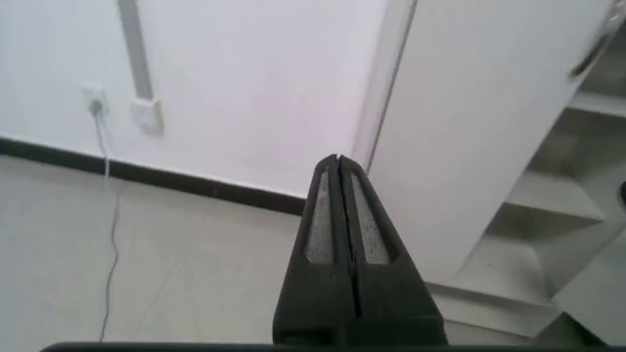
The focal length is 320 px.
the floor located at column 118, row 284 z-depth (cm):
82
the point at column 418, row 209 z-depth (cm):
64
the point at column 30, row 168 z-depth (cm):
107
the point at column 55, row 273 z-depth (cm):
83
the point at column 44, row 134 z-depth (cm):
103
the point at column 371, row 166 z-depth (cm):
59
